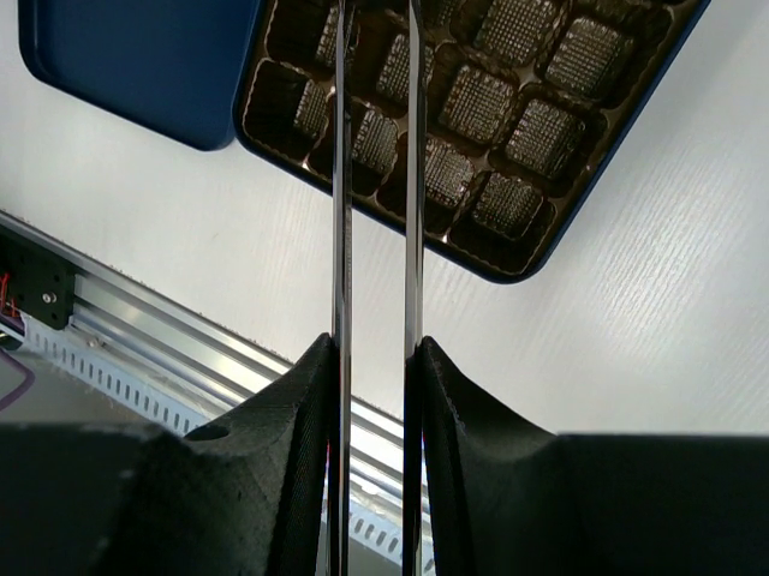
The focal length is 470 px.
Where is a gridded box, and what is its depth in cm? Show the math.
Position in the image: (478, 102)
Opposite edges: (449, 92), (503, 118)
Size in the image = √((503 − 449)² + (118 − 92)²) = 60 px
Physical size ≈ 3.3 cm
Distance = focal length × physical size ÷ size in the image = 470 × 3.3 ÷ 60 = 25.9 cm
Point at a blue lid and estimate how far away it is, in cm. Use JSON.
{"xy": [159, 63], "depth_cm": 31.9}
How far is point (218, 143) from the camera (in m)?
0.323
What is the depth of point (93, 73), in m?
0.339
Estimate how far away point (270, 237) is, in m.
0.334
